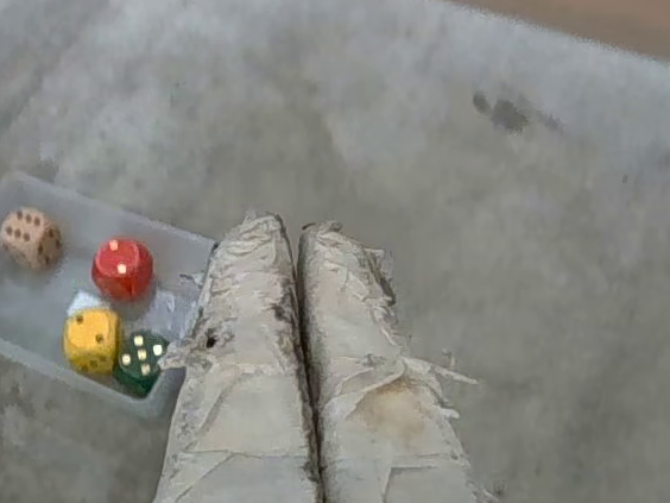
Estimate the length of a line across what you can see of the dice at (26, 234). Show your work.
Actual span ≈ 6.9 cm
Opposite edges: (7, 217), (56, 261)
Apparent span = √((56 - 7)² + (261 - 217)²) = 66 px
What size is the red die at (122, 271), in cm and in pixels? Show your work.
Actual span ≈ 6.4 cm
Opposite edges: (122, 238), (122, 300)
Apparent span = 300 - 238 = 62 px
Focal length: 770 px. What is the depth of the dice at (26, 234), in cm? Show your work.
Depth = focal length × actual span / apparent span = 770 × 6.9 / 66 = 80.5 cm
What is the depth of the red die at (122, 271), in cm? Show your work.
Depth = focal length × actual span / apparent span = 770 × 6.4 / 62 = 79.5 cm
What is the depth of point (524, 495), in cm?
68.2
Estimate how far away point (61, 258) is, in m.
0.851
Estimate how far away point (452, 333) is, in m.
0.766
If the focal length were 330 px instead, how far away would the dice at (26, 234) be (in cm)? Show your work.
Depth = focal length × actual span / apparent span = 330 × 6.9 / 66 = 34.5 cm
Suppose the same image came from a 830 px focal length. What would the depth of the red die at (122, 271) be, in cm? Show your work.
Depth = focal length × actual span / apparent span = 830 × 6.4 / 62 = 85.7 cm
